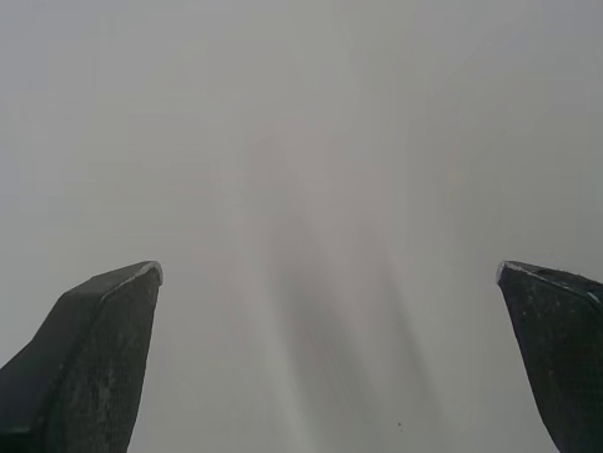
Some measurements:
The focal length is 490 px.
How far is point (576, 315) from me, looking through this camera?
Answer:
Approximately 76 mm.
Point (417, 207) is how far from the camera?
Answer:
Approximately 160 mm.
Now find how far point (431, 438) is from point (381, 318).
Answer:
Approximately 37 mm.
Distance of point (381, 318) from the lens?
Answer:
Approximately 155 mm.
What's the camera's distance to point (244, 442)?
Answer:
Approximately 154 mm.
What is the distance between the camera and point (431, 438)?
Answer:
Approximately 140 mm.
